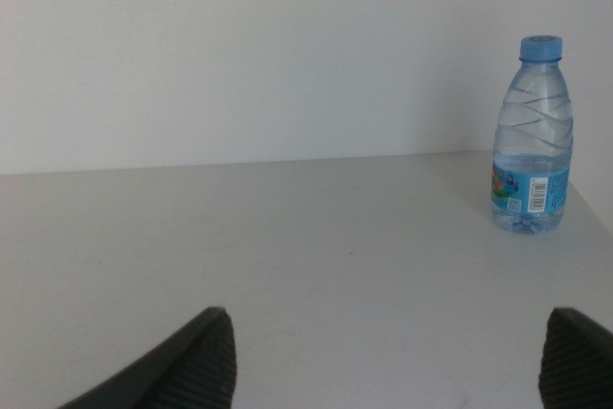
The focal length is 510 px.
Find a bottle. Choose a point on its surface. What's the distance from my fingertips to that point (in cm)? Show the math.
Where the fingertips would meet: at (391, 340), depth ≈ 11.9 cm
Bottle: at (534, 136), depth ≈ 42.3 cm
Forward = object depth − fingertip depth = 42.3 − 11.9 = 30.4 cm
Right of the fingertips ≈ 13.4 cm
Down from the fingertips ≈ -8.6 cm
Total distance = √(forward² + right² + down²) = √(30.4² + 13.4² + (-8.6)²) = 34.3 cm
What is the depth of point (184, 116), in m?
0.624
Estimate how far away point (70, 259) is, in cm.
47.0
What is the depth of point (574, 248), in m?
0.451
